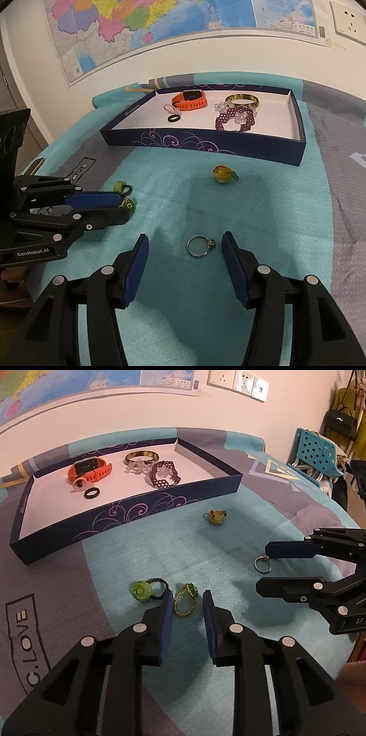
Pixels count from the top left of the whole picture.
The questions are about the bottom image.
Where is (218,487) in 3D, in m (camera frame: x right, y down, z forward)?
(0.045, -0.086, 0.211)

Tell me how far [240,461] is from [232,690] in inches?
16.15

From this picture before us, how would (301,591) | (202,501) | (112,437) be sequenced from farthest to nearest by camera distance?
(112,437) > (202,501) > (301,591)

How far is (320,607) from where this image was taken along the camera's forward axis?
3.33 inches

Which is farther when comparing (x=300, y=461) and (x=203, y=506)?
(x=300, y=461)

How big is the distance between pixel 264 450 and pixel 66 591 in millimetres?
708

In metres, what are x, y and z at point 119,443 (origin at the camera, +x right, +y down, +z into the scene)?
(-0.139, -0.234, 0.299)

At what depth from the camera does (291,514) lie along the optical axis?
22.7 centimetres

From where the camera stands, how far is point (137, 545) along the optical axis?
158 millimetres

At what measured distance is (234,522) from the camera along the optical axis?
19.7 centimetres

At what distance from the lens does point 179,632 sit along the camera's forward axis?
113mm

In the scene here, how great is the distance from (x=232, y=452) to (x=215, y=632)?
17.24 inches

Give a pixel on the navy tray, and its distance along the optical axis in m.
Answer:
(130, 515), 0.170 m

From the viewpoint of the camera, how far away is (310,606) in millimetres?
94

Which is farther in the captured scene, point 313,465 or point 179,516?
point 313,465

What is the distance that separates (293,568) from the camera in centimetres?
16.1

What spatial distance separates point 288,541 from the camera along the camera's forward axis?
15.0 cm

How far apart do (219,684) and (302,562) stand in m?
0.160
